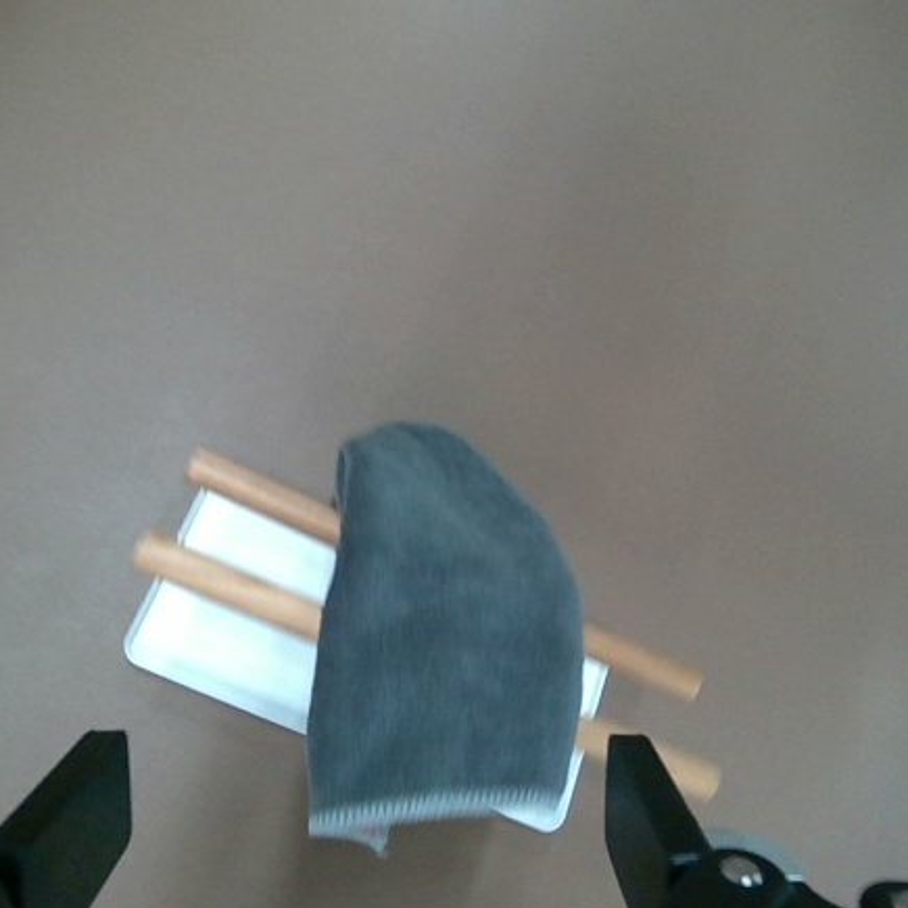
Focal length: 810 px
Operator: How far must I translate sideways so my jaws align with the towel at pixel (439, 646) in millimeters?
Robot: 16 right
Operator: How far must I translate sideways so my jaws align with the rack at pixel (220, 646) in millimeters?
Robot: 91 left
Operator: How deep is the towel at pixel (439, 646) relative to the fingertips, in the gripper's pointing direction in millimeters? Number only.
Robot: 118
